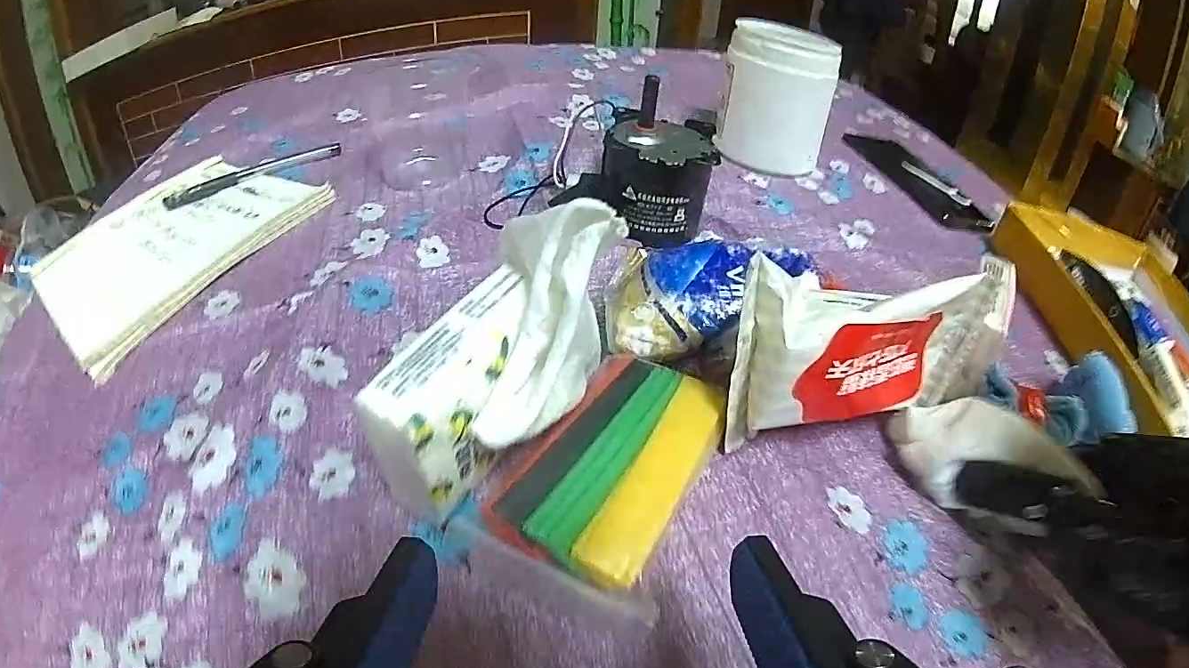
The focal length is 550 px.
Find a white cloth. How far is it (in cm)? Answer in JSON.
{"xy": [553, 246], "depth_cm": 15.3}
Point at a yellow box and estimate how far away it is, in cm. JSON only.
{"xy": [1032, 235], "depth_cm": 26.8}
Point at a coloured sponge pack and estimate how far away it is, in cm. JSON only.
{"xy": [592, 495], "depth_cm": 15.9}
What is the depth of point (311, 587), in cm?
14.7
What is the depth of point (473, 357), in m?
0.146
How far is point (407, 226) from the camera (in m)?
0.275
